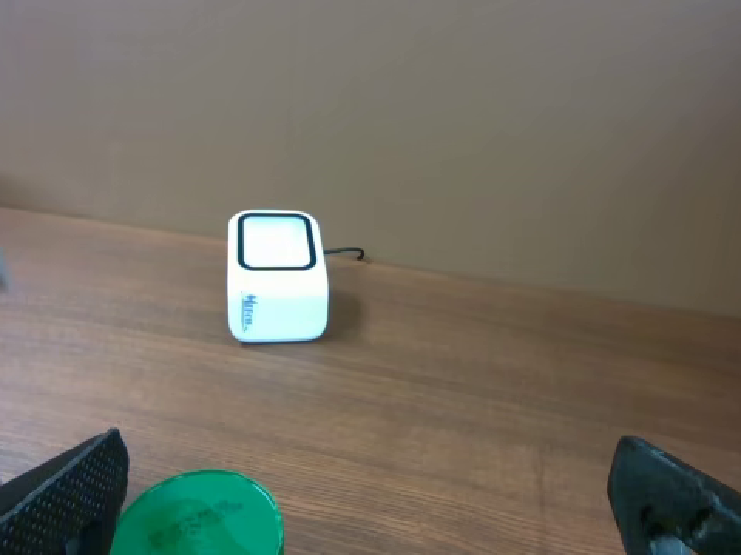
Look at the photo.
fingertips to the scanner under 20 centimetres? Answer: Nope.
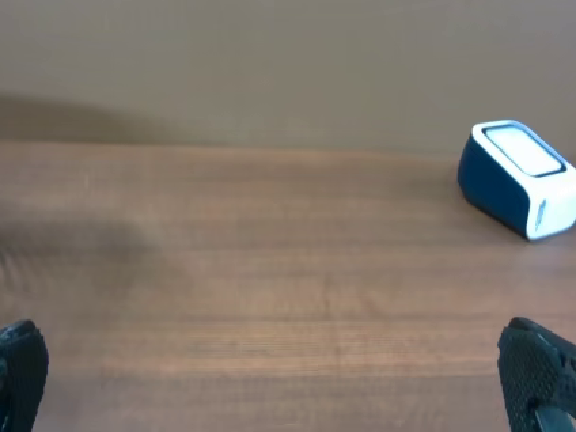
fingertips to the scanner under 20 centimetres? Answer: Nope.
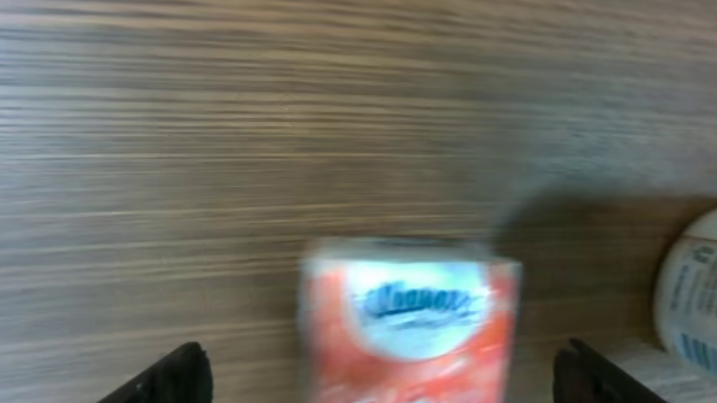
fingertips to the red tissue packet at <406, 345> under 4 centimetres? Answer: Yep.
